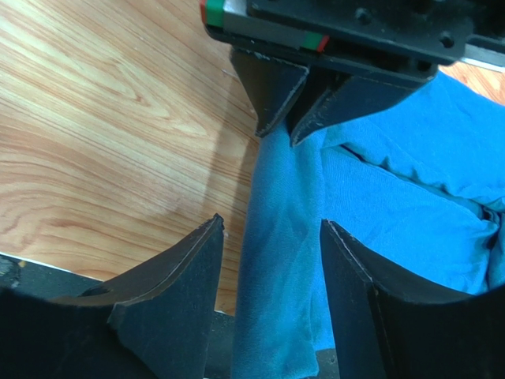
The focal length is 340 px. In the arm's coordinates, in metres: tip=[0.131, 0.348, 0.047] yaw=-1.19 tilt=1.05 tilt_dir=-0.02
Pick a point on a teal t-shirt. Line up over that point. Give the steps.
Teal t-shirt: pixel (413, 181)
Going straight down, the gripper lands at: (252, 225)
Gap right in the picture ≈ 0.157 m
Gap up in the picture ≈ 0.027 m
Picture right, in the arm's axes = (cos(yaw), sin(yaw)) = (cos(-1.19), sin(-1.19)) = (0.372, -0.928)
Picture up, in the arm's axes = (-sin(yaw), cos(yaw)) = (0.928, 0.372)
Move = gap right · picture right + gap up · picture up = 0.157 · (0.372, -0.928) + 0.027 · (0.928, 0.372) = (0.083, -0.136) m
New position = tip + move = (0.131, 0.348) + (0.083, -0.136) = (0.214, 0.212) m
Length of the move = √(0.083² + (-0.136)²) = 0.159 m
Lined up before moving (within 0.02 m)? 0.159 ≥ 0.02, so no
